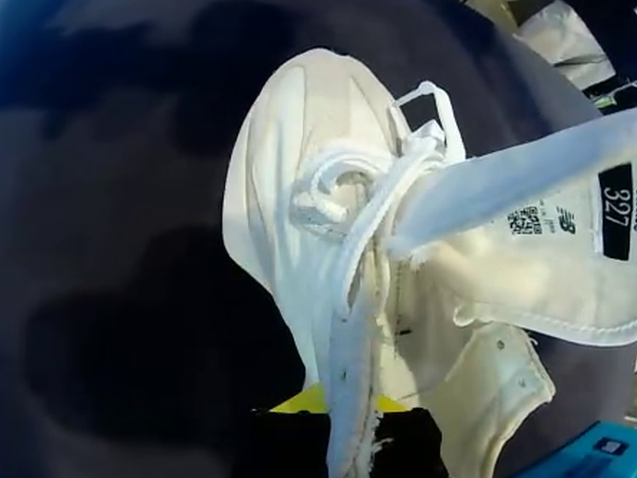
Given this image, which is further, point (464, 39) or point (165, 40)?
point (464, 39)

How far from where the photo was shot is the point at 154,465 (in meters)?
0.15

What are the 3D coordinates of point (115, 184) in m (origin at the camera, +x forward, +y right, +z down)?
(0.173, -0.140, -0.040)

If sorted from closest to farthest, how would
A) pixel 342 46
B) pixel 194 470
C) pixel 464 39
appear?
pixel 194 470, pixel 342 46, pixel 464 39

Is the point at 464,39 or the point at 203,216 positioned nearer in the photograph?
the point at 203,216

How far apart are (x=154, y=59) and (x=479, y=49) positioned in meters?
0.36

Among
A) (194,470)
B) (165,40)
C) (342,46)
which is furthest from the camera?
(342,46)

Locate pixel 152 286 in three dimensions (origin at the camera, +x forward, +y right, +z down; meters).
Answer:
(0.172, -0.106, 0.028)

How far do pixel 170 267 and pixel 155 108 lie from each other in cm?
11.8

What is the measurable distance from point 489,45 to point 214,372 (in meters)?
0.48

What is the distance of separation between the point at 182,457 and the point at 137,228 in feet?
0.52

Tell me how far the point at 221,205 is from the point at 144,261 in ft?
0.21

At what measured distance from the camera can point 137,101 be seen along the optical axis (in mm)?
184

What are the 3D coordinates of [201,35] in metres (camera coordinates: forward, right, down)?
(0.204, -0.103, -0.176)

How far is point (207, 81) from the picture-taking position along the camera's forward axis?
0.20m

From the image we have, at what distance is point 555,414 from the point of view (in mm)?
249

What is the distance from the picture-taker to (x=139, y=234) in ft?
0.57

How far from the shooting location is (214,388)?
171 mm

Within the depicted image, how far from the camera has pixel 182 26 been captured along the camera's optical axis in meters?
0.20

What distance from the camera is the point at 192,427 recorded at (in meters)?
0.16

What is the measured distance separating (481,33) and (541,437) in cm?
54.1

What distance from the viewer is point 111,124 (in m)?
0.18

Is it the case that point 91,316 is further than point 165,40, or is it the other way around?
point 165,40
